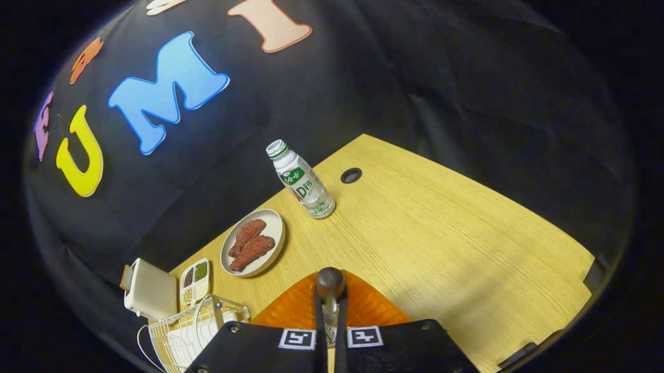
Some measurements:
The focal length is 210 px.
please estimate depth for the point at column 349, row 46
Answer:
0.513 m
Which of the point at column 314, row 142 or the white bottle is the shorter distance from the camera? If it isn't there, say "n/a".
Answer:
the white bottle
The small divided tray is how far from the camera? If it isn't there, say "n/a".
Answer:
0.430 m
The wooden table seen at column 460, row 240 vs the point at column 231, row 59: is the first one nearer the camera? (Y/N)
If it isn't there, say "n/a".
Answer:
Y
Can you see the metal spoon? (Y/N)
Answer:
N
